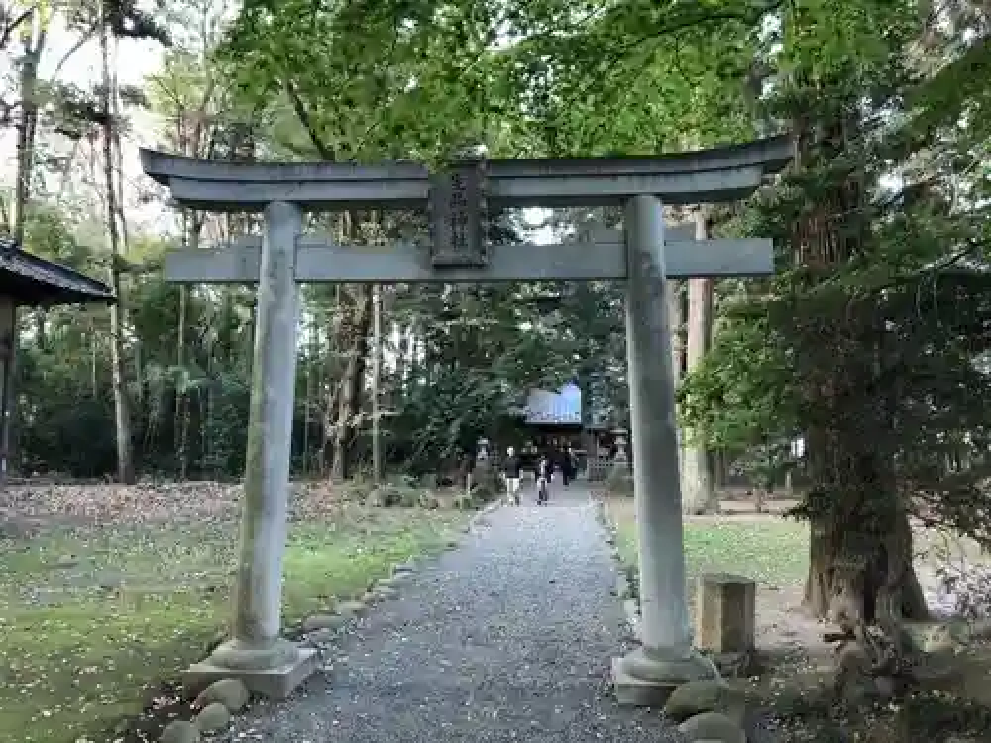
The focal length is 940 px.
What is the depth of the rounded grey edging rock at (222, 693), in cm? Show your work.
Opposite edges: (198, 694), (248, 700)
True size ≈ 32.6 cm
Size in the image = √((248 - 198)² + (700 - 694)²) = 50 px
Depth = focal length · true size / size in the image = 940 · 32.6 / 50 = 612.9 cm
